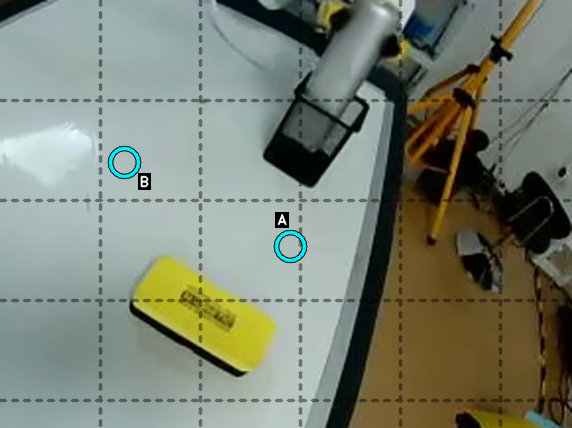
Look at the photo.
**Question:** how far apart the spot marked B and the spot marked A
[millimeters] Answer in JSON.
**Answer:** {"answer_mm": 187}

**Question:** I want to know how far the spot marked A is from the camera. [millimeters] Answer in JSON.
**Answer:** {"answer_mm": 416}

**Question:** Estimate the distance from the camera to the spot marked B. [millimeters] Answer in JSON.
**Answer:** {"answer_mm": 392}

